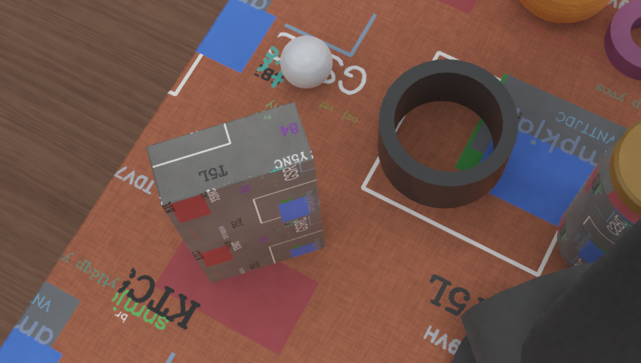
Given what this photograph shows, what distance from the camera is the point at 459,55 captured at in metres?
0.711

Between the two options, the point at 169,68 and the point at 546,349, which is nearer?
the point at 546,349

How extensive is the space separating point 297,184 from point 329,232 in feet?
0.480

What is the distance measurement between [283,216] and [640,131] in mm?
217

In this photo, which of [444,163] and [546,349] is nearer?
[546,349]

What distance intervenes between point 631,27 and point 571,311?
0.380 meters

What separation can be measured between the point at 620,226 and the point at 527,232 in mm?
128

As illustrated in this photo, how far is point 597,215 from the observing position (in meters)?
0.553

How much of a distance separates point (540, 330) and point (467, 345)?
15.2 cm

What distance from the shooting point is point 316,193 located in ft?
1.803

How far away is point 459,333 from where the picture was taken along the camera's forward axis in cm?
63.7

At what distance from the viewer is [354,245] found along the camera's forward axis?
0.662 metres

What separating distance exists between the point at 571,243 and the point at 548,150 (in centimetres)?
9.0

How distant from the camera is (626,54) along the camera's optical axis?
68.5 cm

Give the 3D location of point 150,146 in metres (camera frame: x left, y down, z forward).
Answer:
(0.094, -0.019, 0.504)

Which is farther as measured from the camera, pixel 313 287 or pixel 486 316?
pixel 313 287

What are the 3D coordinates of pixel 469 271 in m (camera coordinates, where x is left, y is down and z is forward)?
(-0.106, 0.064, 0.652)

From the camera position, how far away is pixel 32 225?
65.65 inches

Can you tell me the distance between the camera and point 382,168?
678 mm

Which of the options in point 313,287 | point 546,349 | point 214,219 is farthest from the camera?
point 313,287

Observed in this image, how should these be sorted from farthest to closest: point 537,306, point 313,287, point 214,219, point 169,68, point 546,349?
point 169,68 > point 313,287 > point 214,219 > point 537,306 > point 546,349

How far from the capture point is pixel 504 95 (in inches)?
25.41

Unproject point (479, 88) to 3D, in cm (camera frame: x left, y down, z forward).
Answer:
(-11.5, -6.7, 65.7)
